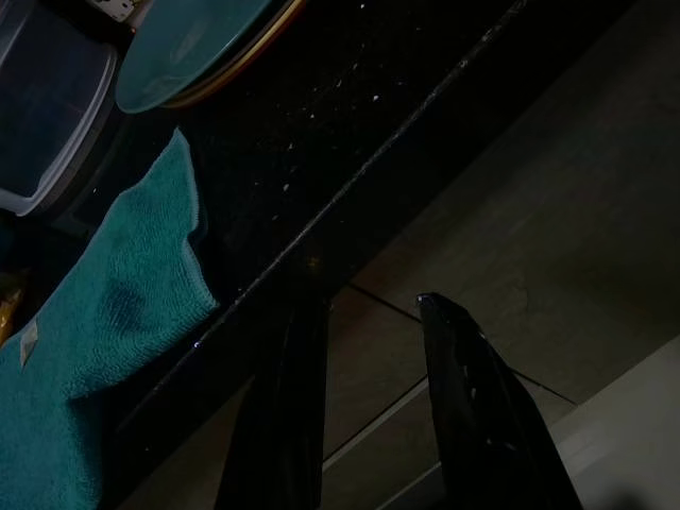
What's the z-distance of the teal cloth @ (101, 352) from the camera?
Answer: 188 mm.
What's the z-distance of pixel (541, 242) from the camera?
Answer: 292 mm.
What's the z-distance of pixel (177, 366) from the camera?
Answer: 186 mm.
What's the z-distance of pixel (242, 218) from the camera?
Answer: 193 mm.
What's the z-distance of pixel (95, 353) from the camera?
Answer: 189 mm.
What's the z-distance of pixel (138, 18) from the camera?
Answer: 464 mm.
